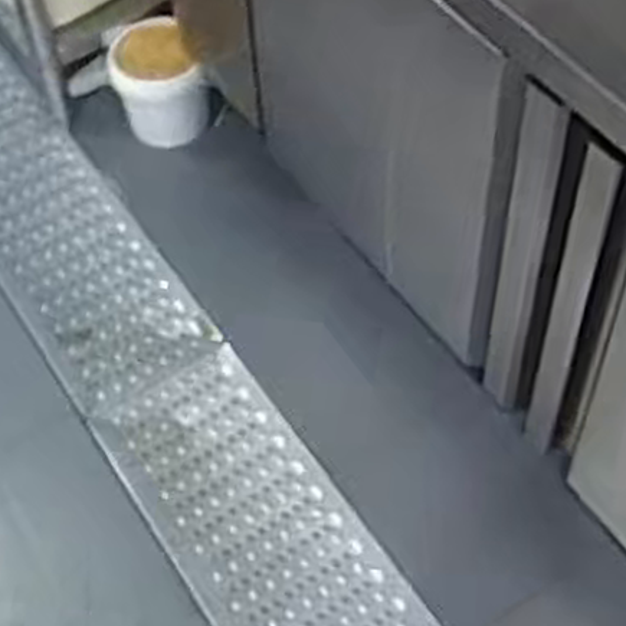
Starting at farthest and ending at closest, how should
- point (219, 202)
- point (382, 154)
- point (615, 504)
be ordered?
point (219, 202) → point (382, 154) → point (615, 504)

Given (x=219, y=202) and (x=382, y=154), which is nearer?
(x=382, y=154)

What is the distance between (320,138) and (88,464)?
1.821ft

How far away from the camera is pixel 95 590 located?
151.8cm

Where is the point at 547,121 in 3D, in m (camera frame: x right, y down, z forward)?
(0.212, -0.173, 1.040)

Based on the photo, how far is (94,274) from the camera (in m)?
1.783

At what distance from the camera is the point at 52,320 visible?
68.73 inches

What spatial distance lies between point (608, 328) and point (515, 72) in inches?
11.31

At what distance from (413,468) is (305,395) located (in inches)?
7.47

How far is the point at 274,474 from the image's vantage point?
1595 mm

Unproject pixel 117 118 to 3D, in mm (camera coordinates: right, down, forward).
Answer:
(-333, -330, 1939)

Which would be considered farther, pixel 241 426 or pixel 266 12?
pixel 241 426

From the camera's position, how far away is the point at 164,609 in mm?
1498

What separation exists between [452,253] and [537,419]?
1.106ft

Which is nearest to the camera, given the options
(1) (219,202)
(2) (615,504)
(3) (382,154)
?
(2) (615,504)

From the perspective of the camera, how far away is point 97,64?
6.404 feet

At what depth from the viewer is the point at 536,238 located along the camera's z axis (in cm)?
120.9

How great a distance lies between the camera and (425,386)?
171.5 centimetres

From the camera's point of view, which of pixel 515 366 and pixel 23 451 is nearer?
pixel 515 366

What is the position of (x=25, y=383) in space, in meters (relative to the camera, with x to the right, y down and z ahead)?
(-0.425, 0.103, 1.708)

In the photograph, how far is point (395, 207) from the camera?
162.5cm

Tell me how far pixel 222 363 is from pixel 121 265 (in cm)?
24.4

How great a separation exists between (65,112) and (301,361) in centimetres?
62.1
